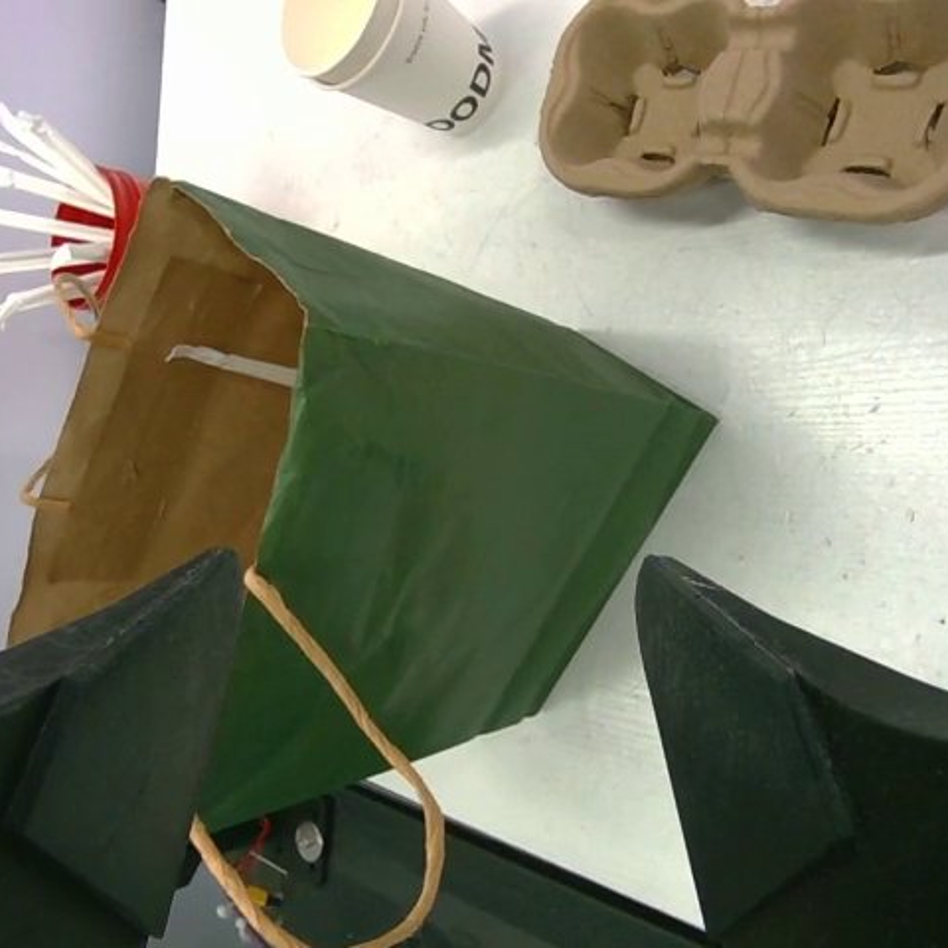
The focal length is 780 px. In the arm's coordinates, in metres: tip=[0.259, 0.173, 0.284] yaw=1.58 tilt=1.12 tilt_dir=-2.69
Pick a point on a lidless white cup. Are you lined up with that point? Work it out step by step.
Lidless white cup: at (407, 58)
Where the gripper would land if it went straight down: (838, 549)
Error right in the image ≈ -0.193 m
Error up in the image ≈ 0.275 m
Image right, in the arm's axes = (cos(yaw), sin(yaw)) = (cos(1.58), sin(1.58)) = (-0.009, 1.000)
Image up, in the arm's axes = (-sin(yaw), cos(yaw)) = (-1.000, -0.009)
Move = error right × image right + error up × image up = -0.193 × (-0.009, 1.000) + 0.275 × (-1.000, -0.009) = (-0.273, -0.195) m
Goal = tip + move = (0.259, 0.173) + (-0.273, -0.195) = (-0.014, -0.022) m
Distance to move = √((-0.273)² + (-0.195)²) = 0.335 m
Lined up (within 0.02 m)? 0.335 ≥ 0.02, so no
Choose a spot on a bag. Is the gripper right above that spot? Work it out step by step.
Bag: at (461, 473)
Where the gripper would land if it went straight down: (838, 549)
Error right in the image ≈ -0.074 m
Error up in the image ≈ 0.028 m
Image right, in the arm's axes = (cos(yaw), sin(yaw)) = (cos(1.58), sin(1.58)) = (-0.009, 1.000)
Image up, in the arm's axes = (-sin(yaw), cos(yaw)) = (-1.000, -0.009)
Move = error right × image right + error up × image up = -0.074 × (-0.009, 1.000) + 0.028 × (-1.000, -0.009) = (-0.027, -0.074) m
Goal = tip + move = (0.259, 0.173) + (-0.027, -0.074) = (0.232, 0.099) m
Distance to move = √((-0.027)² + (-0.074)²) = 0.079 m
Lined up (within 0.02 m)? 0.079 ≥ 0.02, so no
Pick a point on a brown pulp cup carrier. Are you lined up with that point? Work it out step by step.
Brown pulp cup carrier: at (846, 109)
Where the gripper would land if it went straight down: (838, 549)
Error right in the image ≈ 0.015 m
Error up in the image ≈ 0.203 m
Image right, in the arm's axes = (cos(yaw), sin(yaw)) = (cos(1.58), sin(1.58)) = (-0.009, 1.000)
Image up, in the arm's axes = (-sin(yaw), cos(yaw)) = (-1.000, -0.009)
Move = error right × image right + error up × image up = 0.015 × (-0.009, 1.000) + 0.203 × (-1.000, -0.009) = (-0.203, 0.013) m
Goal = tip + move = (0.259, 0.173) + (-0.203, 0.013) = (0.056, 0.186) m
Distance to move = √((-0.203)² + 0.013²) = 0.203 m
Lined up (within 0.02 m)? 0.203 ≥ 0.02, so no
